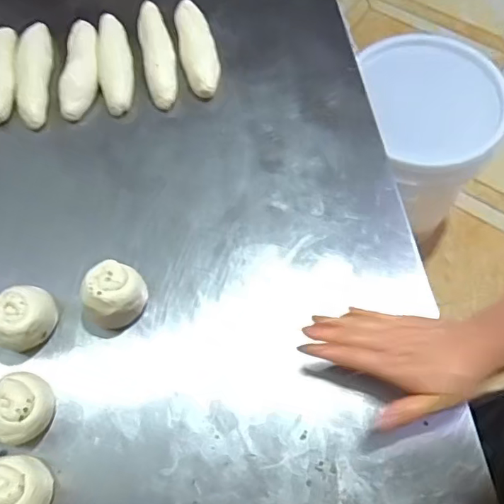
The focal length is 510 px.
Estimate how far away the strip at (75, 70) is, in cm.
66.3
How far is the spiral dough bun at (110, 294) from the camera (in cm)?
49.5
